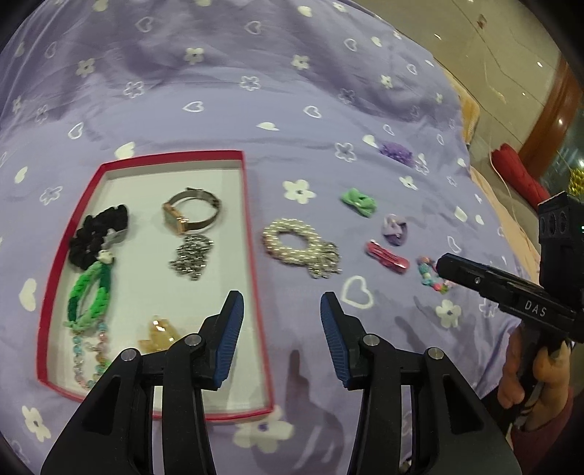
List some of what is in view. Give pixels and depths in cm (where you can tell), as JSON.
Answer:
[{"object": "tiled floor", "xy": [492, 48]}, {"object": "black scrunchie", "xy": [87, 238], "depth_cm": 17.5}, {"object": "watch", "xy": [190, 216]}, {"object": "amber clip", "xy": [158, 334], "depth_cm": 13.6}, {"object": "green braided band", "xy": [87, 292]}, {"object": "bead bracelet", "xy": [89, 359]}]

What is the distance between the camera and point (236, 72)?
0.378m

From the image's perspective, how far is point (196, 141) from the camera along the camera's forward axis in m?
0.306

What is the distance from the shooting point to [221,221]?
0.238 meters

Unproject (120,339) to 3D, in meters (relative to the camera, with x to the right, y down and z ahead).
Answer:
(-0.140, 0.086, 0.145)

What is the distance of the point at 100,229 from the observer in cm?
17.8

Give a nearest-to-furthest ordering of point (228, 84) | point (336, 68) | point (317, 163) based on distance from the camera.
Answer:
1. point (317, 163)
2. point (228, 84)
3. point (336, 68)

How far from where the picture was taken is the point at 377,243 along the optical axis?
270 millimetres

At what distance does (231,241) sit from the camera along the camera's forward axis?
0.224 m

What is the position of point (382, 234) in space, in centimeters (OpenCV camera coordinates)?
(13.6, -0.7, 28.3)

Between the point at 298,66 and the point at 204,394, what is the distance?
604 millimetres

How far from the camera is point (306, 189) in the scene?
0.973 ft

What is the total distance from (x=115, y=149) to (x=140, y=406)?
380 mm

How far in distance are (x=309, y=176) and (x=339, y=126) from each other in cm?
21.5

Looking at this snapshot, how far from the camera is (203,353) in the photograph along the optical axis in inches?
2.88

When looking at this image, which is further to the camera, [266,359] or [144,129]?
[144,129]

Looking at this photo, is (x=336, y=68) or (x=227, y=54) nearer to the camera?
(x=227, y=54)

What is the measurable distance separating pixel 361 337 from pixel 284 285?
134 millimetres
